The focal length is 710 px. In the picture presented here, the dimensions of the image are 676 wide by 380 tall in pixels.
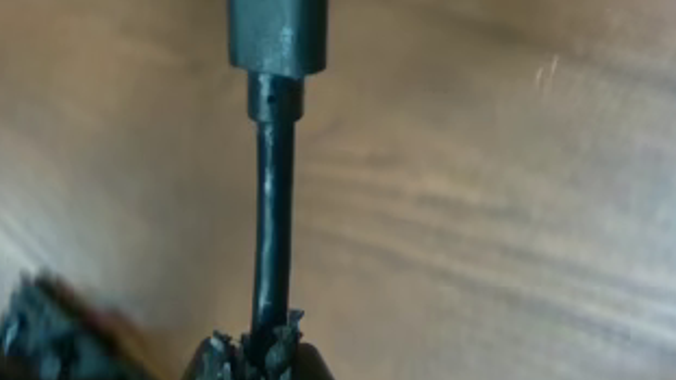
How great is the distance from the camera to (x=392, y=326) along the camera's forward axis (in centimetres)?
40.2

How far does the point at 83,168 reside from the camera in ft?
1.793

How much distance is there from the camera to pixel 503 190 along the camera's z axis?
0.384 meters

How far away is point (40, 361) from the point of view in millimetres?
492

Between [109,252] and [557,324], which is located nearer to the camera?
[557,324]

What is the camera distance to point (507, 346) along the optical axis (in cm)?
37.2

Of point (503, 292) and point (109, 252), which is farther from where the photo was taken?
point (109, 252)

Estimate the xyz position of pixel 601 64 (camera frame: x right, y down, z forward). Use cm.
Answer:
(13.4, -6.5, 36.9)

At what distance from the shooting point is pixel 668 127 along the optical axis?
351 mm

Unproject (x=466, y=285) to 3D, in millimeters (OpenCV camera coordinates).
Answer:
(67, 49, 386)

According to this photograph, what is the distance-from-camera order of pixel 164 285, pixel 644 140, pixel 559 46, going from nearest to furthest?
pixel 644 140 → pixel 559 46 → pixel 164 285

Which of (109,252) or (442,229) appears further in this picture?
(109,252)

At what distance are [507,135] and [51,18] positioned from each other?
42.5 cm

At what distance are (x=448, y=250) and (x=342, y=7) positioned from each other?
0.170 m

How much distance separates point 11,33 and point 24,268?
0.224 meters

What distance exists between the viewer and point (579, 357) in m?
0.356

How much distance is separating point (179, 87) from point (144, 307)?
0.159 meters

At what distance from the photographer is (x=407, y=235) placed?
406 millimetres

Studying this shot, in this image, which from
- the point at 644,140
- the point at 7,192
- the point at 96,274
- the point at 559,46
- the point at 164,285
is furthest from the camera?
the point at 7,192

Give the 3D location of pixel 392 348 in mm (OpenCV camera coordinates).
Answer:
(29, 86, 400)

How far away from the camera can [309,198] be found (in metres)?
0.440

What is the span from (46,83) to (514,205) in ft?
1.352
